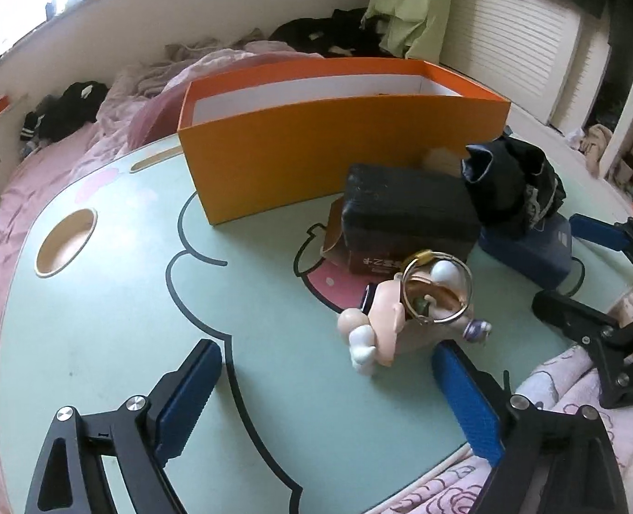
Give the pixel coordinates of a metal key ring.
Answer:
(470, 289)

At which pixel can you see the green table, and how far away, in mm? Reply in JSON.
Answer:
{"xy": [110, 326], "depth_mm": 124}

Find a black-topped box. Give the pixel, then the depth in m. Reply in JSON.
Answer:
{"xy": [401, 215], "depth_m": 0.105}

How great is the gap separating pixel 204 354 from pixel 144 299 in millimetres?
68

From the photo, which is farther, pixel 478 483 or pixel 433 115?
pixel 433 115

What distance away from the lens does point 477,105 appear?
0.16 meters

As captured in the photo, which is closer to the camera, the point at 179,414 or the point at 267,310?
the point at 179,414

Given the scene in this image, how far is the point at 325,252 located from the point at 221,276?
0.06m

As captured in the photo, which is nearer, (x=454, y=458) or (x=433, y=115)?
(x=454, y=458)

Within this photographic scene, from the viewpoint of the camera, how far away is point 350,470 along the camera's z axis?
0.275ft

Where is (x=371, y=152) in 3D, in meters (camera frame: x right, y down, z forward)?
(0.035, -0.068, 0.171)

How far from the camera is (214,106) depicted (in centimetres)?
21.7

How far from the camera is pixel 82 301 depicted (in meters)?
0.14

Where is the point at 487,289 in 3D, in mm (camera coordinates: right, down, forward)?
(93, 17, 133)

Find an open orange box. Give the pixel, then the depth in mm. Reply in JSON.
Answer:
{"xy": [336, 142], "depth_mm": 159}

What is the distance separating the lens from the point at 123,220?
0.18 metres

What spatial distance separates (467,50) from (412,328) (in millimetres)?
1160

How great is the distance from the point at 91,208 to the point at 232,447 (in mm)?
240

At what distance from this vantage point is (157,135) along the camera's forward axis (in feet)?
0.89

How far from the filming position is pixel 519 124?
2.287ft

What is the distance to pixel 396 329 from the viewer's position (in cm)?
9.2
